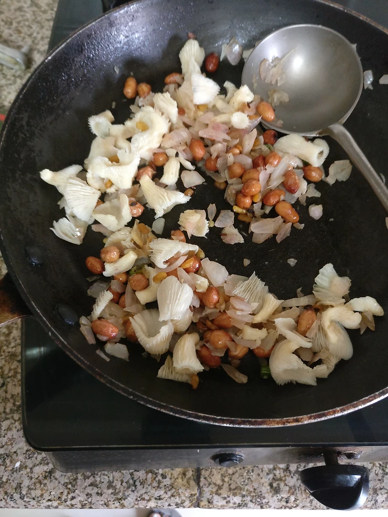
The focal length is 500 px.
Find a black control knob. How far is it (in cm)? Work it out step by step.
Pixel: (337, 483)
Edge pixels: (300, 473), (367, 492)
Apparent size = √((367 − 300)² + (492 − 473)²) = 70 px
Physical size ≈ 4.7 cm
Distance from the camera = focal length × physical size ÷ apparent size = 500 × 4.7 ÷ 70 = 33.6 cm
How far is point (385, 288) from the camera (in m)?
0.426
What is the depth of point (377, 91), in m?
0.477
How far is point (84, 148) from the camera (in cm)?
46.4
